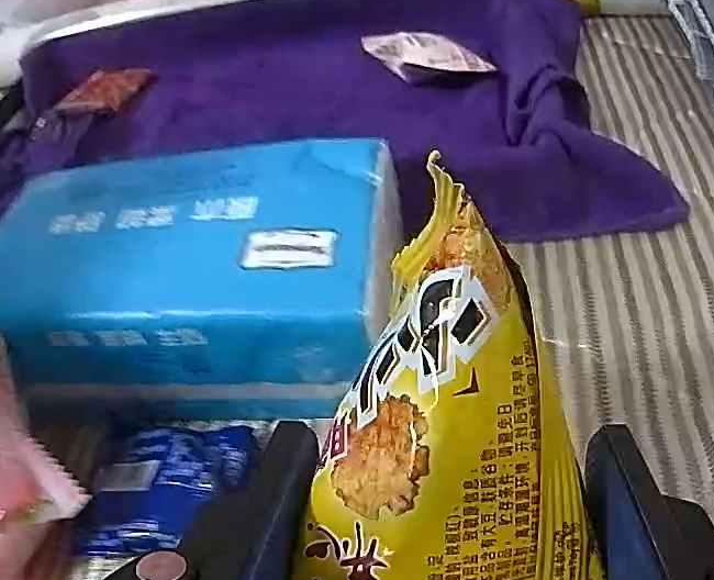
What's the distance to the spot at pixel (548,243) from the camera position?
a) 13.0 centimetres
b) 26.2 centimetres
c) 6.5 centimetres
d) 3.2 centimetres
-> b) 26.2 centimetres
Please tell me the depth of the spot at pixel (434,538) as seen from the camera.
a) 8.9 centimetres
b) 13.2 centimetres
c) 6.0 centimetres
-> a) 8.9 centimetres
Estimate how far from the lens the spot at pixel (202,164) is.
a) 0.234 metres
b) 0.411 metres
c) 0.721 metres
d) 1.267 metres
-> a) 0.234 metres
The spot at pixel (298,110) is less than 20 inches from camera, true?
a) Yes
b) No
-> a) Yes
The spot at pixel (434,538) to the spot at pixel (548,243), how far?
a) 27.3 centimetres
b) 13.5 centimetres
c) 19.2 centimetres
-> c) 19.2 centimetres
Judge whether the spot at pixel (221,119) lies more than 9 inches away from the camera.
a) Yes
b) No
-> a) Yes
